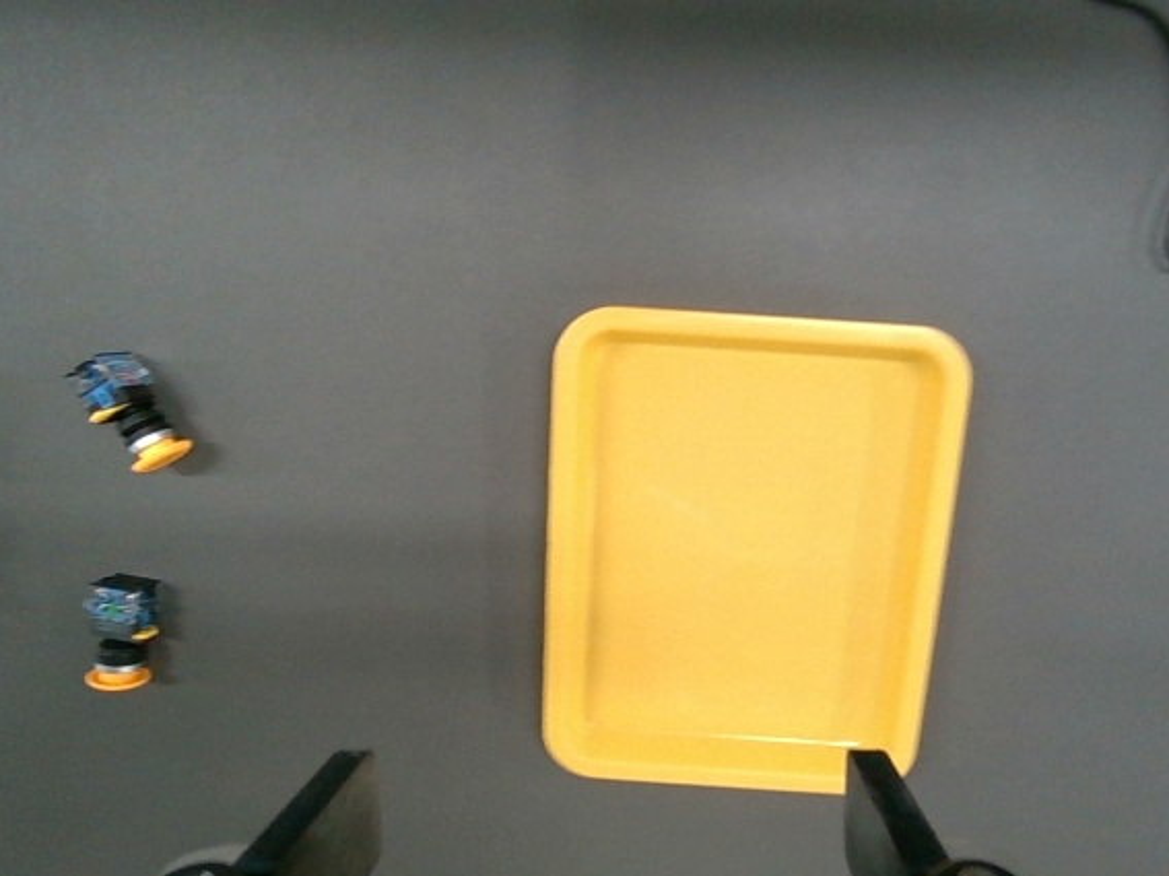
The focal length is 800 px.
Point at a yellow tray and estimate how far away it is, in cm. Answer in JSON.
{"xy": [749, 549], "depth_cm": 56.3}
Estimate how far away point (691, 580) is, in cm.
57.0
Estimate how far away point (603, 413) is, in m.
0.545
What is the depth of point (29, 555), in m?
0.589
